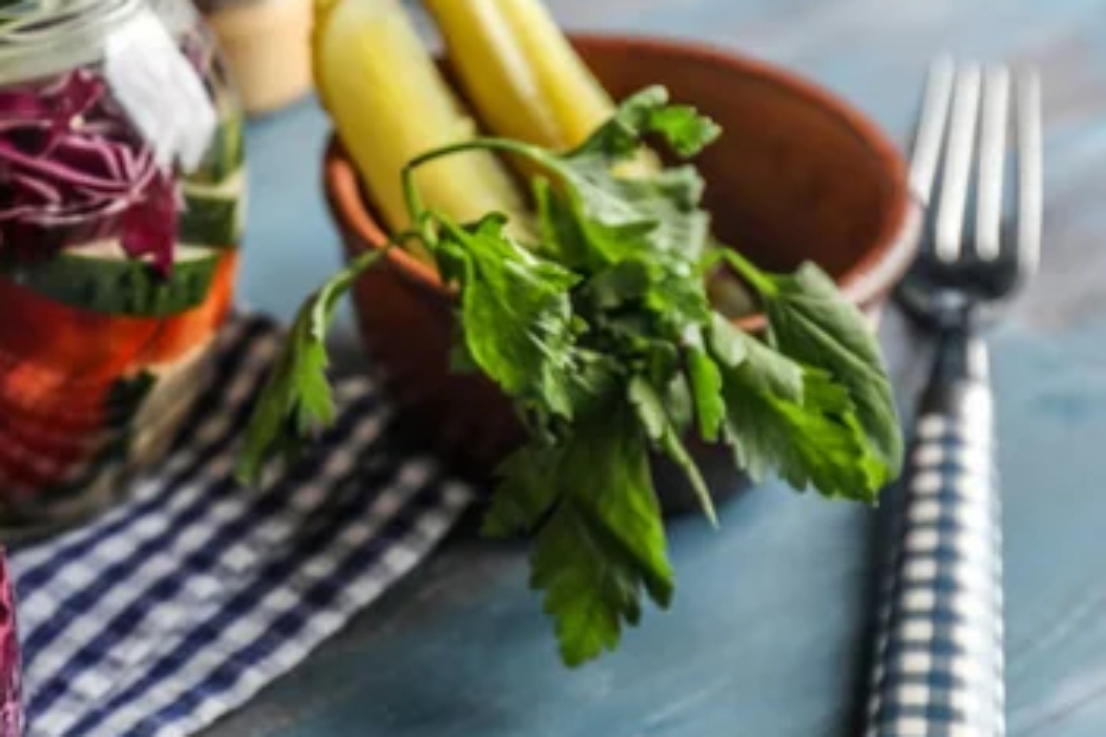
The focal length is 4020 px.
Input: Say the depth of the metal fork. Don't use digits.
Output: eighty-two centimetres
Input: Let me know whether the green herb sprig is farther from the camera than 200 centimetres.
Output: no
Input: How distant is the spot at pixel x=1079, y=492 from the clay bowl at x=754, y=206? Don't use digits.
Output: nine centimetres
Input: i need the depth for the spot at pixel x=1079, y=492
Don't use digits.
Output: eighty-four centimetres
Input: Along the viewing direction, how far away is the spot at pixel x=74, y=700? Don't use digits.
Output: eighty centimetres
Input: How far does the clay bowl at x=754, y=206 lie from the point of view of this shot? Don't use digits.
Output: eighty-seven centimetres
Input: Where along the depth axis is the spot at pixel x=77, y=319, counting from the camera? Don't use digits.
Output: eighty centimetres
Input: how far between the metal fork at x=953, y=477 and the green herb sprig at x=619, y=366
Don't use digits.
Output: nine centimetres
